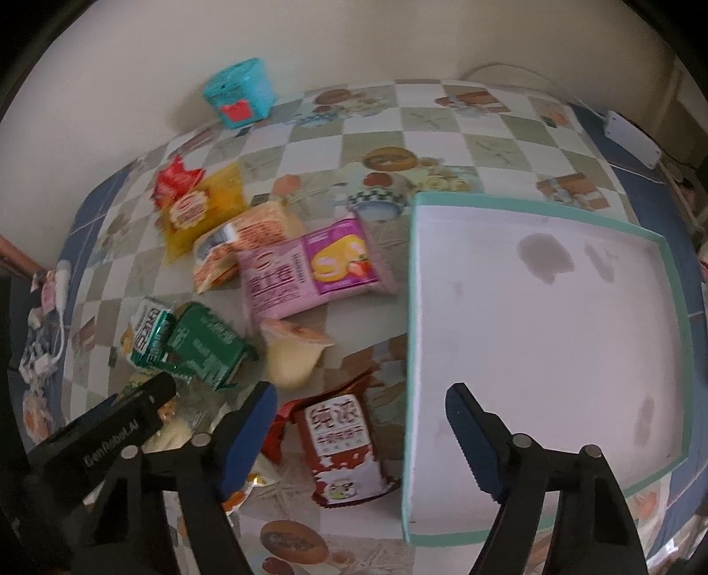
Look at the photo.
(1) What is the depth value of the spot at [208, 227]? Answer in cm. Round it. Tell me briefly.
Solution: The spot at [208, 227] sits 21 centimeters from the camera.
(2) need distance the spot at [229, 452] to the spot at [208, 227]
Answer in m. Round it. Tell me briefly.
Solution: Straight-line distance, the spot at [229, 452] to the spot at [208, 227]: 0.21 meters.
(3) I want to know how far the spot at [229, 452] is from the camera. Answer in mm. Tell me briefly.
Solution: The distance between the lens and the spot at [229, 452] is 67 millimeters.
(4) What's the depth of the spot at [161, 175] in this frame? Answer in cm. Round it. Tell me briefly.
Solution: The camera sees the spot at [161, 175] at a depth of 23 centimeters.
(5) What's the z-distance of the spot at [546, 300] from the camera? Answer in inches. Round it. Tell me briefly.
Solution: Measured from the camera, the spot at [546, 300] is 7 inches away.
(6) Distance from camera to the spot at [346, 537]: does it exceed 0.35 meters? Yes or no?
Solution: No.
